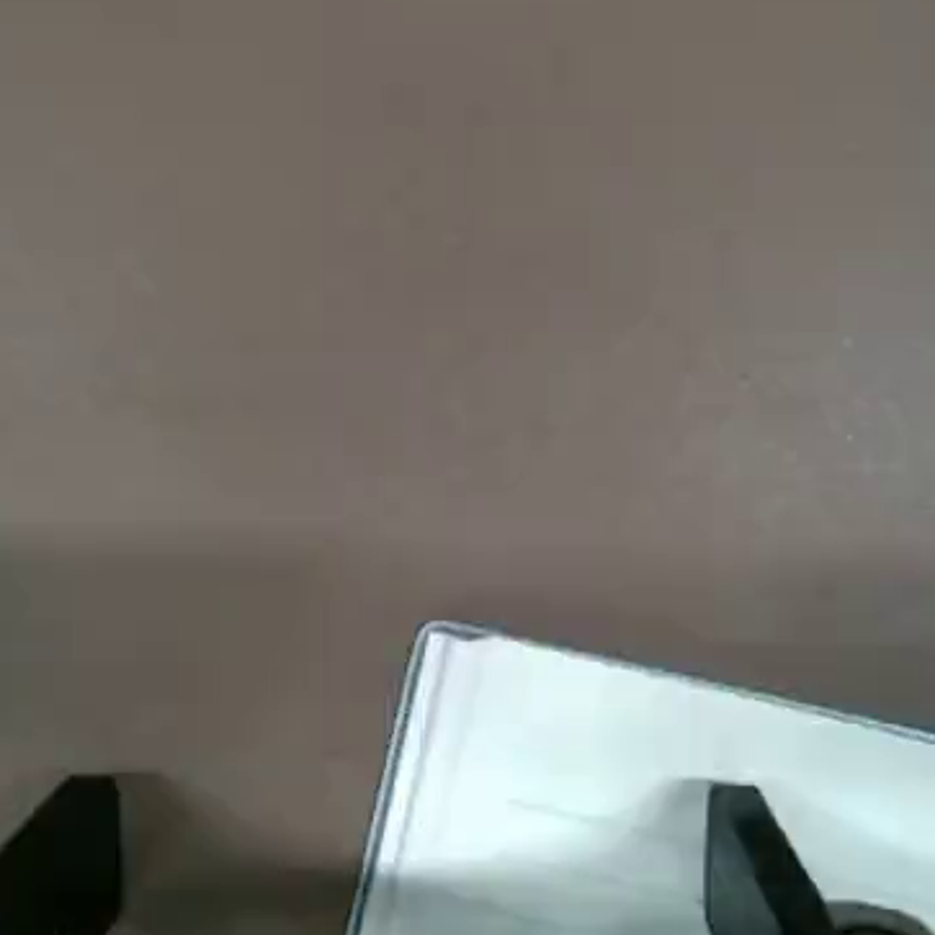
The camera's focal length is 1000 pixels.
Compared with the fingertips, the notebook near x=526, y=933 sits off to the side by 1.7 centimetres right.
